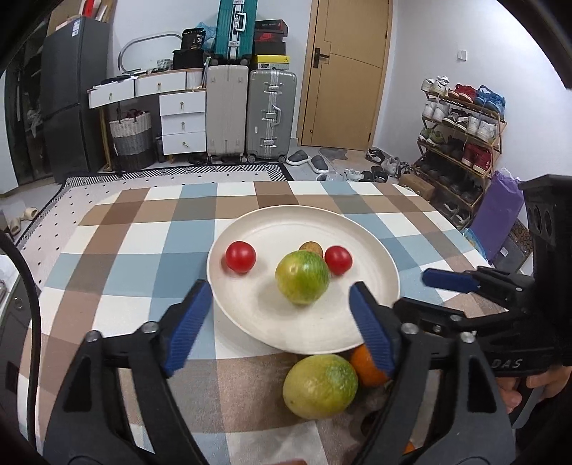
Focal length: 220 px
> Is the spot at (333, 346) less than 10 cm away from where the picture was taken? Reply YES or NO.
NO
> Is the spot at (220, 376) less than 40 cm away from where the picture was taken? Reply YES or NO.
YES
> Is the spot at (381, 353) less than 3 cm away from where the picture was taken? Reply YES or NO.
NO
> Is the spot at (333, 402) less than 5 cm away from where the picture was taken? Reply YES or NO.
NO
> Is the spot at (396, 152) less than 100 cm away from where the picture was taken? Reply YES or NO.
NO
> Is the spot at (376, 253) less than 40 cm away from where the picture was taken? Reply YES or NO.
YES
